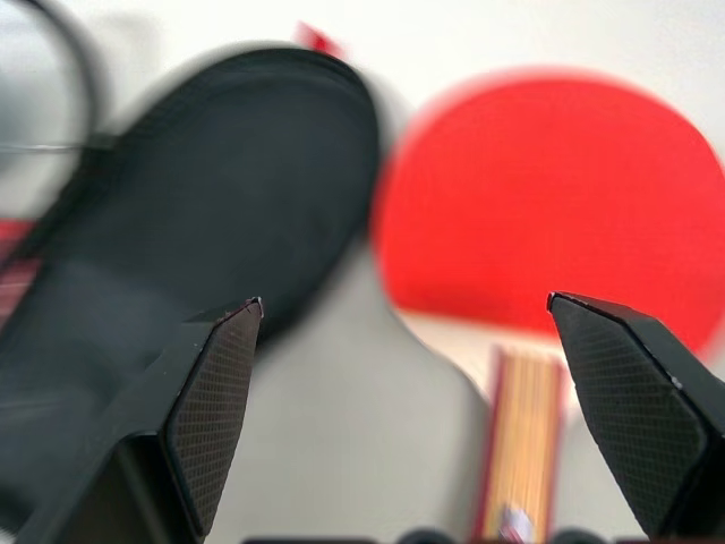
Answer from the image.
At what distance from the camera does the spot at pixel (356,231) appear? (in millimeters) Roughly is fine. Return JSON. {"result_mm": 230}
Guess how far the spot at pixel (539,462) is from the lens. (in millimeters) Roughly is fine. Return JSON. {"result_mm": 171}
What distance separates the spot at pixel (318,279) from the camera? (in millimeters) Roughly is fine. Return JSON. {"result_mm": 223}
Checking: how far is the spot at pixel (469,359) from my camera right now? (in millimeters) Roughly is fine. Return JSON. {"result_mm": 197}
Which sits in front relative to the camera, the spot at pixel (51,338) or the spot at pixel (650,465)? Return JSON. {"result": "spot at pixel (650,465)"}
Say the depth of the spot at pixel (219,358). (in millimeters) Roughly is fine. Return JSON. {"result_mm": 77}
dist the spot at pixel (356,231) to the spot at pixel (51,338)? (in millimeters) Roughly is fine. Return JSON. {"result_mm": 166}
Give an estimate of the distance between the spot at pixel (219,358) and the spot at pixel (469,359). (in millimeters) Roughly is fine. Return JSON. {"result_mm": 143}
